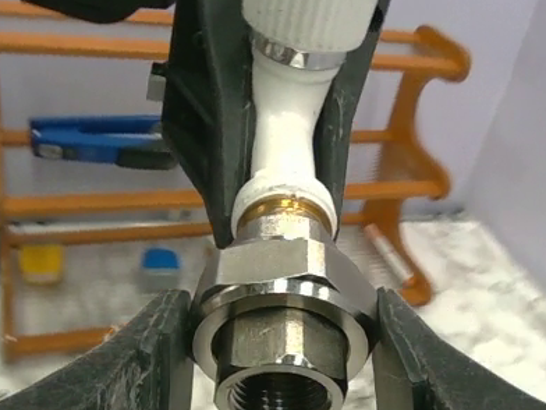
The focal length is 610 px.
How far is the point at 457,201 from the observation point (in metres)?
1.018

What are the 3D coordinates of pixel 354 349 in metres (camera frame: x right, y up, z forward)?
(0.017, -0.030, 0.124)

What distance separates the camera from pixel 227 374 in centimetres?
11.6

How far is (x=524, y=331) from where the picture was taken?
29.95 inches

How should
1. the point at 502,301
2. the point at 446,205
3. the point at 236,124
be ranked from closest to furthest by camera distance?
1. the point at 236,124
2. the point at 502,301
3. the point at 446,205

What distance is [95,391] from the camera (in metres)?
0.085

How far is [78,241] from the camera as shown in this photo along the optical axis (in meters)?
0.737

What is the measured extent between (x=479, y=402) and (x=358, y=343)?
48 mm

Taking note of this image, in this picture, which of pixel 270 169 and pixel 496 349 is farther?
pixel 496 349

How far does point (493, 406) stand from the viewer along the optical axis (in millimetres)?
74

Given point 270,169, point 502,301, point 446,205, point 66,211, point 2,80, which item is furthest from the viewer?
point 446,205

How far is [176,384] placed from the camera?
0.386 feet

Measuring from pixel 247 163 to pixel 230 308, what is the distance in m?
0.068

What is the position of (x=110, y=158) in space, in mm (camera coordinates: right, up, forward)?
(-164, 47, 626)

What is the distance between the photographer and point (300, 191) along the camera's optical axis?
14.9 centimetres

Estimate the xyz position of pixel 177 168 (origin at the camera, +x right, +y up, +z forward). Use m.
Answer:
(-0.100, 0.038, 0.649)

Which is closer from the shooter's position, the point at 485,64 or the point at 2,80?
the point at 2,80

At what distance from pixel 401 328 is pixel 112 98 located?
27.80 inches

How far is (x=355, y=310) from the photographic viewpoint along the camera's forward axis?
120mm

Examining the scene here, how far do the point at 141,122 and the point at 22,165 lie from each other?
130mm

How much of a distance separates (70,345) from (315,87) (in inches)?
19.65

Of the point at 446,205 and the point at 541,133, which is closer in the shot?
the point at 541,133

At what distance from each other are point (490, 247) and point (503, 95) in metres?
0.237
